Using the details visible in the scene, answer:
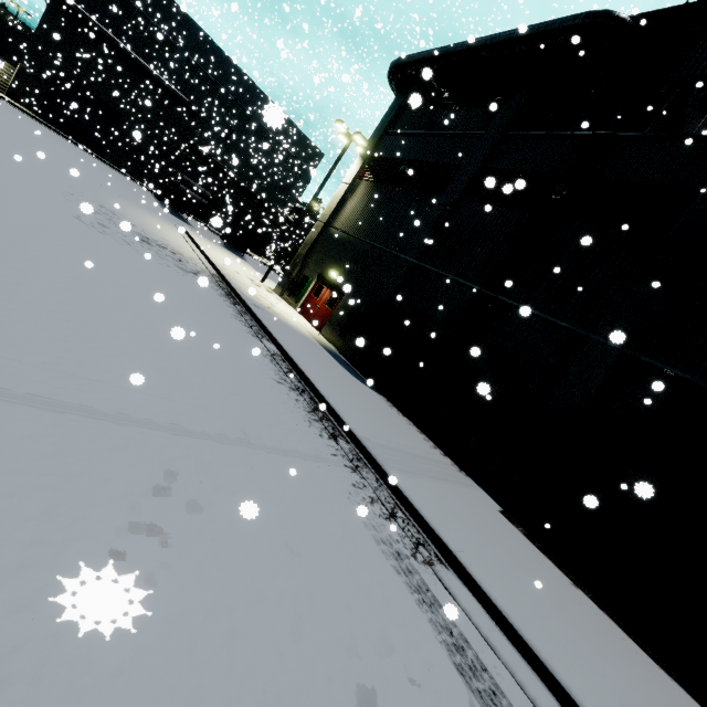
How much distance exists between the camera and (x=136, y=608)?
2.11 ft

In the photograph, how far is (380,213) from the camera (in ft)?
56.4

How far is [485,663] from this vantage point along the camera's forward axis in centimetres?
392

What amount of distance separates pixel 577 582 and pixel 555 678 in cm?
431

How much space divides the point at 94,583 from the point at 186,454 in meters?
3.71

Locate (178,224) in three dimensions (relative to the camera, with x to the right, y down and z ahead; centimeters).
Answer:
(-1211, -890, 2445)

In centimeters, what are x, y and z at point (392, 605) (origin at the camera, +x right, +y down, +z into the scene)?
(42, 273, 383)

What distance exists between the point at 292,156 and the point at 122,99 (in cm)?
1692

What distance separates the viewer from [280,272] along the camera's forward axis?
4306 cm

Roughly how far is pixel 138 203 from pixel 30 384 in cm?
2251

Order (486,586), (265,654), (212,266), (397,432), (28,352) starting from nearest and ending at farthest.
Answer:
(265,654) → (28,352) → (486,586) → (397,432) → (212,266)

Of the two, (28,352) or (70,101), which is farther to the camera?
(70,101)

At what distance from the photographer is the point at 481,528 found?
6793 millimetres

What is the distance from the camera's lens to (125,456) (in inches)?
134

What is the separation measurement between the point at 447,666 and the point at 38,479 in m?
4.08

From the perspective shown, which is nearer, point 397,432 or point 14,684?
point 14,684

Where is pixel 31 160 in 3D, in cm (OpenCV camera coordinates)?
(-1220, -730, 1339)

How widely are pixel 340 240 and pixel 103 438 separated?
16.8 meters

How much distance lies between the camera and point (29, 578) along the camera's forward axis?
2.14 metres

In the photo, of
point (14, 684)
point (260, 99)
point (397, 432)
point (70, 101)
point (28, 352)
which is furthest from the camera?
point (260, 99)

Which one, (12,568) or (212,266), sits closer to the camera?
(12,568)

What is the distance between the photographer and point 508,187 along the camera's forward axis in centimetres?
602

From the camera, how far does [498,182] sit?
13070mm
